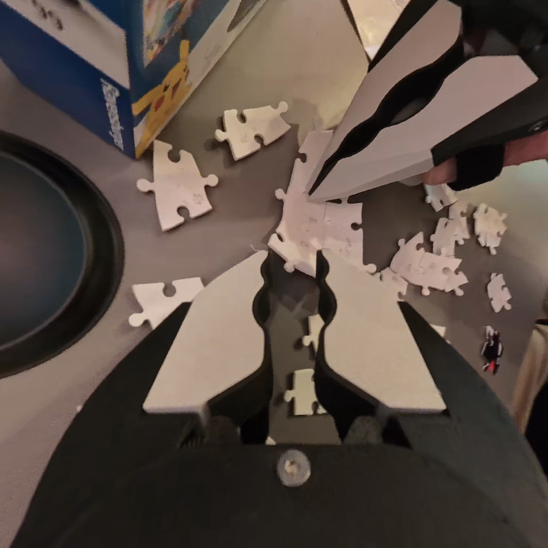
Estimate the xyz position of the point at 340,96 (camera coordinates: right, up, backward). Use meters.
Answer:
(0.045, 0.117, -0.180)

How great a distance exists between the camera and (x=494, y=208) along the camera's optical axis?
0.245 m

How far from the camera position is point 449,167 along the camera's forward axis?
131 millimetres

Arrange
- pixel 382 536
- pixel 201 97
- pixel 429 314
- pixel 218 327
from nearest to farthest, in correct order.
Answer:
pixel 382 536 < pixel 218 327 < pixel 201 97 < pixel 429 314

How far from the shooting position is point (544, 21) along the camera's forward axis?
94mm

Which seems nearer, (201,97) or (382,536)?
(382,536)

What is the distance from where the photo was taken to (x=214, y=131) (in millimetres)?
145

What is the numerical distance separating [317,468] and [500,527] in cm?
2.9

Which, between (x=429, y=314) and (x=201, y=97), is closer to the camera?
(x=201, y=97)

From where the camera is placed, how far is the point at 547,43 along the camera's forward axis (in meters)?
0.094

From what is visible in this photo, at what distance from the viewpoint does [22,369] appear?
11.0 centimetres

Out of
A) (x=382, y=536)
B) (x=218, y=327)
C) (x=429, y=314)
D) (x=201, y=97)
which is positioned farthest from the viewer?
(x=429, y=314)

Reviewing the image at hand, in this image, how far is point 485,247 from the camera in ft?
0.775

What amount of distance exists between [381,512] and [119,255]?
124 mm

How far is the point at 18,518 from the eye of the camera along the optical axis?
10.8cm

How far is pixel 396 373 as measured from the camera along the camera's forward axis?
6.7 cm

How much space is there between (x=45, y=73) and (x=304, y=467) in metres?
0.137

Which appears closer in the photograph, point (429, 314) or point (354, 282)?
point (354, 282)

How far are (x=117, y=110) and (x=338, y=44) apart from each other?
0.160 meters

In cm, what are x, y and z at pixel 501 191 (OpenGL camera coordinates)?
(22.2, 8.0, -25.2)

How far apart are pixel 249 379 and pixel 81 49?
96mm

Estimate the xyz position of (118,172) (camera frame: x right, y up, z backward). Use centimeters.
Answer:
(-6.7, 4.4, -12.7)

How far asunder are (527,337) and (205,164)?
334 mm
